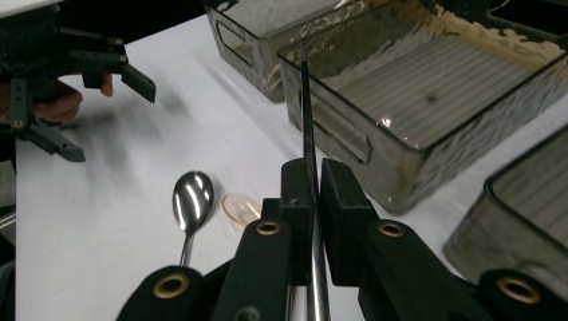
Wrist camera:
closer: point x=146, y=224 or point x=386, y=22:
Point x=146, y=224
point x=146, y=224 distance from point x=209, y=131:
4.5 inches
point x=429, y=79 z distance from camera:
12.4 inches
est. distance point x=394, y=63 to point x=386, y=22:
2.1 inches
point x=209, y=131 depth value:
12.2 inches
